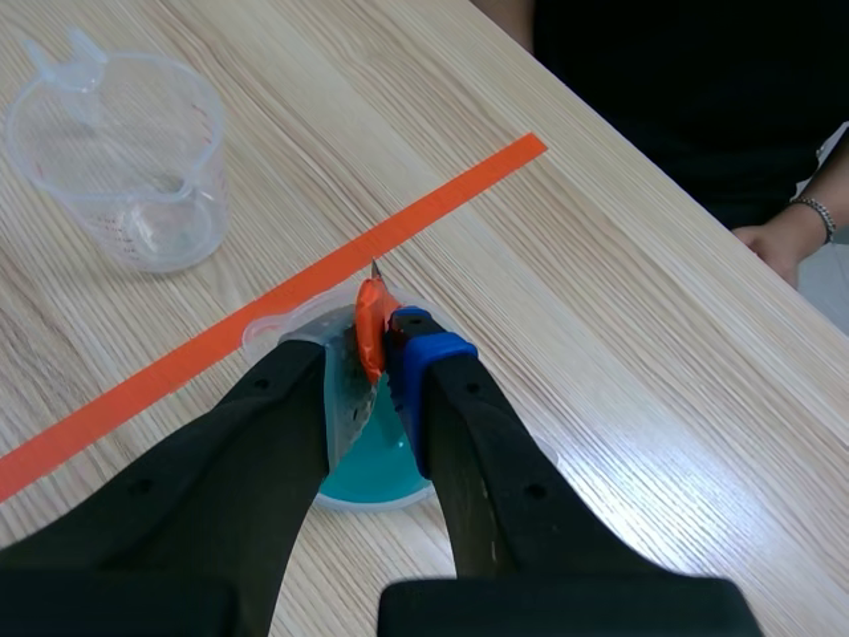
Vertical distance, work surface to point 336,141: 0.000m.
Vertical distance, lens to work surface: 0.295m.
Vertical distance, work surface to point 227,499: 0.216m.
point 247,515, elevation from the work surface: 0.209m.
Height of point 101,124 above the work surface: 0.047m.
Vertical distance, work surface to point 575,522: 0.233m.
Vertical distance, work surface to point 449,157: 0.000m.
